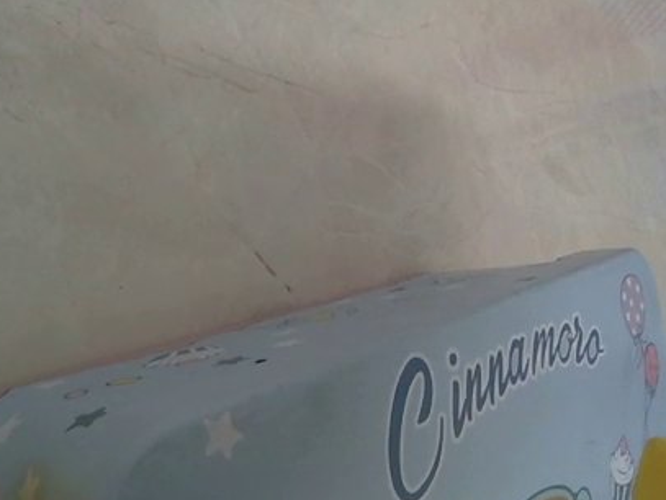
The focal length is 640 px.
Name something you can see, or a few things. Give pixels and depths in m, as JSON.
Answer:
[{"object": "table", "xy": [121, 82], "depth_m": 0.160}]

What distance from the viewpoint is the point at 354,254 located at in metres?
0.213

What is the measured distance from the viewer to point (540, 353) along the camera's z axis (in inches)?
5.54

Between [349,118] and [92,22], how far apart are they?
91 mm

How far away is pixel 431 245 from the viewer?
0.243 metres

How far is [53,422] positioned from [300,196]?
0.371 feet

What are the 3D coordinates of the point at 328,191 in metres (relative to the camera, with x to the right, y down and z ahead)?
(-0.002, -0.019, 0.208)

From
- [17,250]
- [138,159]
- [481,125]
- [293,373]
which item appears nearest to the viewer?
[293,373]

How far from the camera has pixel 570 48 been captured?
1.136 ft

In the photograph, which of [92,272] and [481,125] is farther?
[481,125]

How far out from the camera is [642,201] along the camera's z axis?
1.295ft

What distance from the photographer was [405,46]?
244 mm

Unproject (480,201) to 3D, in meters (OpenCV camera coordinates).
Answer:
(0.061, -0.020, 0.270)

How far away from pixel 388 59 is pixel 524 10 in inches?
4.61

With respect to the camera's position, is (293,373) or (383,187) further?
(383,187)

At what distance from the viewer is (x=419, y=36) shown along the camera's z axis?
251mm

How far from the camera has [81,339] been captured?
14.7 centimetres

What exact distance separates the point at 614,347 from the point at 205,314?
0.348 feet
